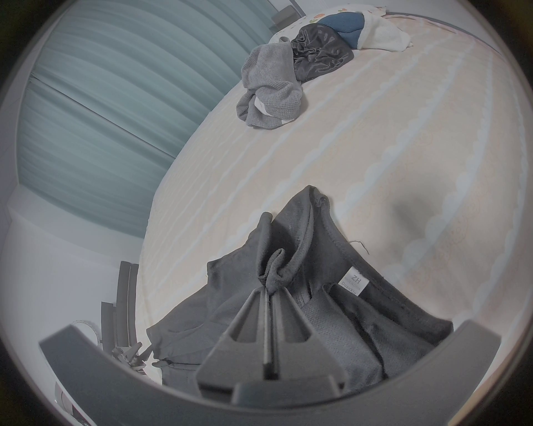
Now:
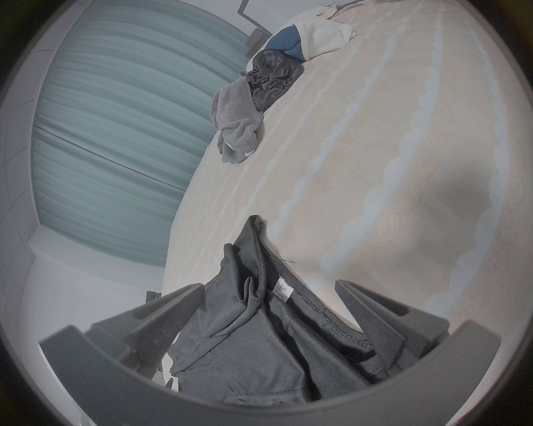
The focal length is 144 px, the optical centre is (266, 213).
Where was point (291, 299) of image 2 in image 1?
[368, 294]
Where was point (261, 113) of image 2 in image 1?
[300, 84]
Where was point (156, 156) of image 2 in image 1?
[150, 115]
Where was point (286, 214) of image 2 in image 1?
[358, 198]
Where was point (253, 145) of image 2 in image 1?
[295, 113]
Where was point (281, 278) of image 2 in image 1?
[353, 268]
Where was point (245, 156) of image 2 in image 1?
[281, 123]
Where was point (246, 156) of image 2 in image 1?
[283, 123]
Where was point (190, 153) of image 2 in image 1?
[188, 118]
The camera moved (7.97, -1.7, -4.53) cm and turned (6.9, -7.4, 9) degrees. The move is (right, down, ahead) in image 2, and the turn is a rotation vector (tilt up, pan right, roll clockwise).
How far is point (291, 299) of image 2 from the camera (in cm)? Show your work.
Same point in image 1: (368, 294)
Lens distortion: too large to triangulate
Depth ≈ 11.9 cm
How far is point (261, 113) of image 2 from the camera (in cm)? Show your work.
Same point in image 1: (300, 84)
Lens distortion: too large to triangulate
Depth ≈ 32.4 cm
